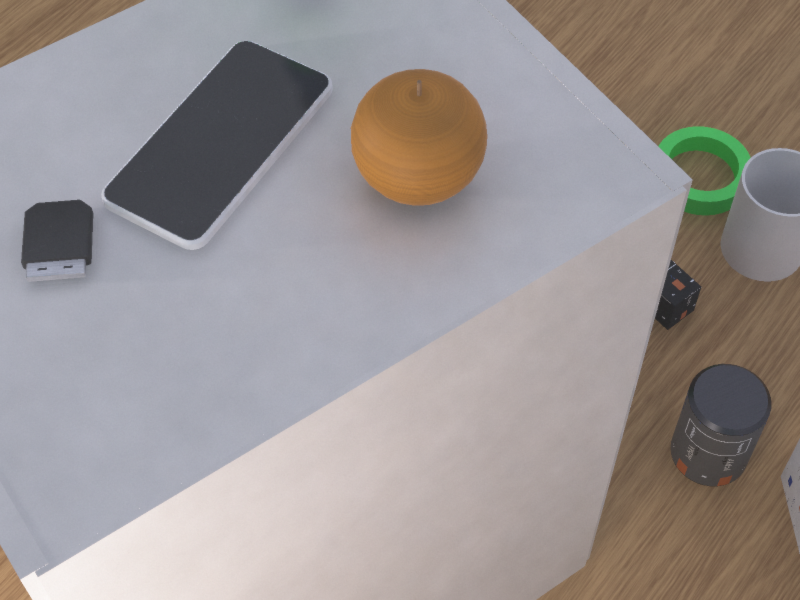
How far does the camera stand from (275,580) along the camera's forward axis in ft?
2.767

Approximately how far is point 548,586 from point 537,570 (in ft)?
0.214

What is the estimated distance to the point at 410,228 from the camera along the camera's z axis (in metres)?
0.779

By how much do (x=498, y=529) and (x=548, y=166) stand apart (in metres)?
0.339

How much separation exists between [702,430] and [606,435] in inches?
9.09

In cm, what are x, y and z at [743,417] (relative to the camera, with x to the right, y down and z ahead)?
(30.4, 10.4, 121.4)

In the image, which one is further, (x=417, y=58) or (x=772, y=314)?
(x=772, y=314)

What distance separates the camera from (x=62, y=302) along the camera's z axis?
753 millimetres

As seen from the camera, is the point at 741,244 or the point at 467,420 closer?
the point at 467,420

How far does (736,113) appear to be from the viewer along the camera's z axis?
1.556 m

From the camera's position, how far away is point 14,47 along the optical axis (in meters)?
1.621

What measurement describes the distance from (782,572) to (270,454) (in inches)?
27.42

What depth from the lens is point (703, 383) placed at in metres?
1.234

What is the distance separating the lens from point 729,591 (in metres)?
1.240

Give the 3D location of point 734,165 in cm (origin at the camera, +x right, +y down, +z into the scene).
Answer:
(36.6, -14.7, 150.1)

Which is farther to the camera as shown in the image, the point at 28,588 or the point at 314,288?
the point at 314,288

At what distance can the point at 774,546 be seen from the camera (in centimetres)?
126.4
